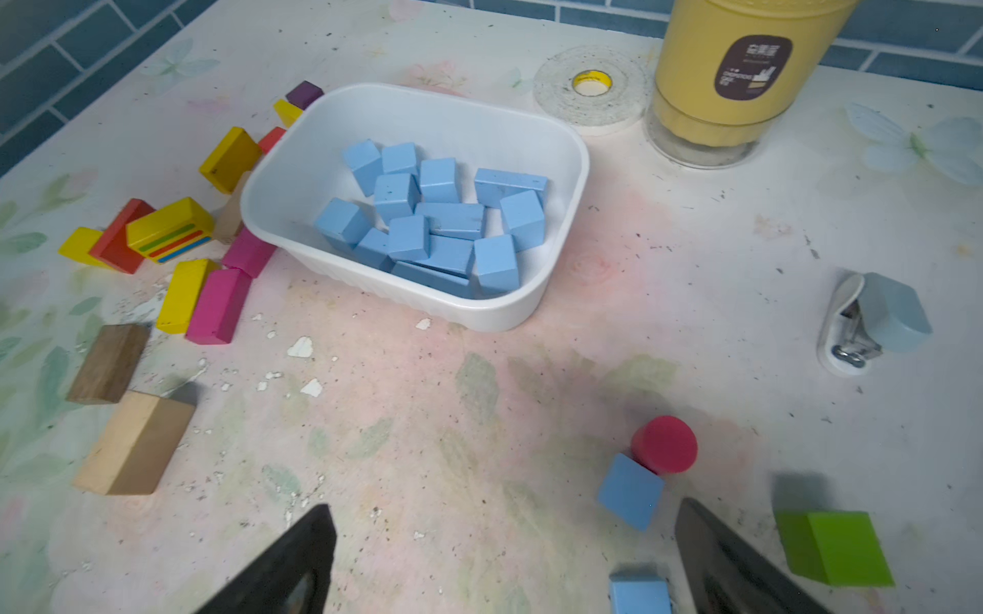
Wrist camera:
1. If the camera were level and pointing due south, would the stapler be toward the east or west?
West.
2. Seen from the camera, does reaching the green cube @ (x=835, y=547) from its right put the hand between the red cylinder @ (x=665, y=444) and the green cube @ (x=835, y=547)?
No.
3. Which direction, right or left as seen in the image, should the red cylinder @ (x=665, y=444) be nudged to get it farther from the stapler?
Left.
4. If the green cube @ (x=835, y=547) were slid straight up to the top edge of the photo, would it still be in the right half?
Yes.
